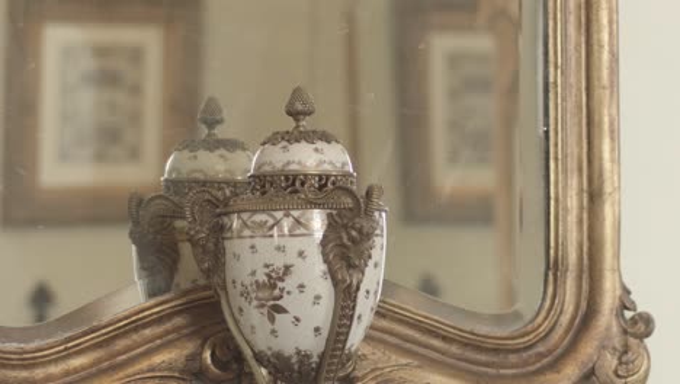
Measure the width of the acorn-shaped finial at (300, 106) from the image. 0.03 m
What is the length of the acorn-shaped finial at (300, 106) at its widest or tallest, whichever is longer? 0.05 m
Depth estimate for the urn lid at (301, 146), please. 2.15 m
